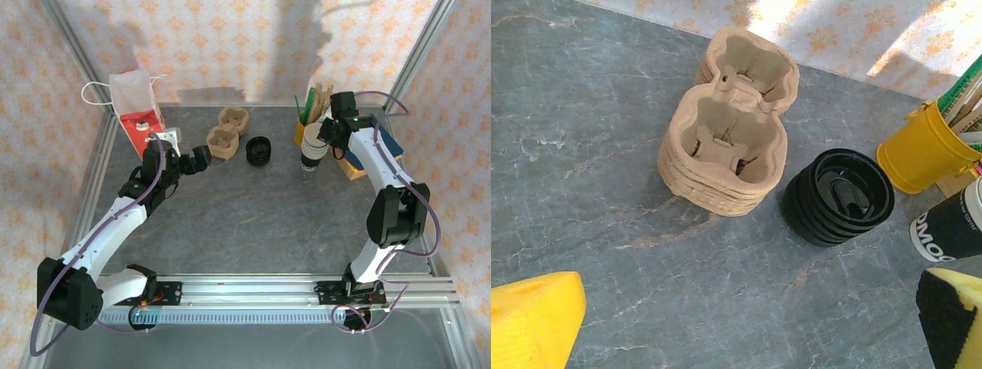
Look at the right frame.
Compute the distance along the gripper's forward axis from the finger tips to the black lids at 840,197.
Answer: Roughly 0.230m
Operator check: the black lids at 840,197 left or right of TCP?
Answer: Right
